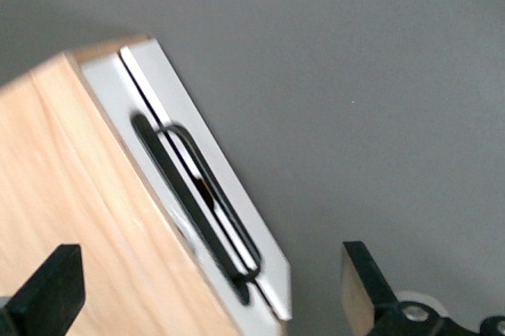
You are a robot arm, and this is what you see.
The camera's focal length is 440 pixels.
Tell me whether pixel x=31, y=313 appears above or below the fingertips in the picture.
below
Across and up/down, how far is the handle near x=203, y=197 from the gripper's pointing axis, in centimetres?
2.5 centimetres to the left; 4.8 centimetres down
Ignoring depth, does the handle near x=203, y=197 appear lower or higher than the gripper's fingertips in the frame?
higher
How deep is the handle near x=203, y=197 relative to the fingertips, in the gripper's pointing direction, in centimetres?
25.2 centimetres
